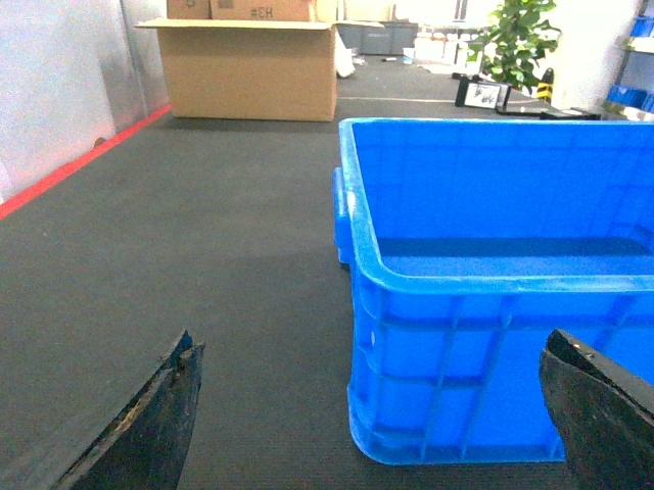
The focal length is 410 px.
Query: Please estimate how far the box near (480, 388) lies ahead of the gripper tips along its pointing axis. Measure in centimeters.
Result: 10.0
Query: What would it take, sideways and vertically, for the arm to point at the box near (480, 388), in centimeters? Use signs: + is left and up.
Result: [-8.0, -12.9]
